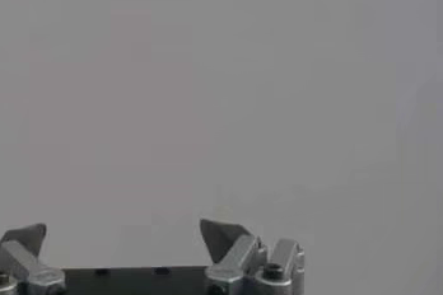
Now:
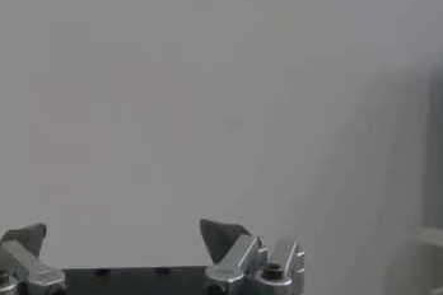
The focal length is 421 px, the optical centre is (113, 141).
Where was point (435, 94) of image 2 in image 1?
out of view
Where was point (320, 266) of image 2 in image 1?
out of view
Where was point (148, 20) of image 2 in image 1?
[211, 121]
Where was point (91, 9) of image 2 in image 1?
[142, 104]
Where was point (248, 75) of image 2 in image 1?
[338, 194]
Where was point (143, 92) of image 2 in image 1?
[200, 208]
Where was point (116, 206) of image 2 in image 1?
out of view
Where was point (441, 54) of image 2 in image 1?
out of view
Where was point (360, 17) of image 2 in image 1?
out of view
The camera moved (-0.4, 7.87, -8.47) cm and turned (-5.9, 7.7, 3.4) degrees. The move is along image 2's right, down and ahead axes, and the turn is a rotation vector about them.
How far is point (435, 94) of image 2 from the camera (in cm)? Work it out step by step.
Match in image 1: out of view, so can't triangulate
Depth ≈ 52.8 cm
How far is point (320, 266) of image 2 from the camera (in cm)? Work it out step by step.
Match in image 1: out of view, so can't triangulate
Depth ≈ 51.0 cm
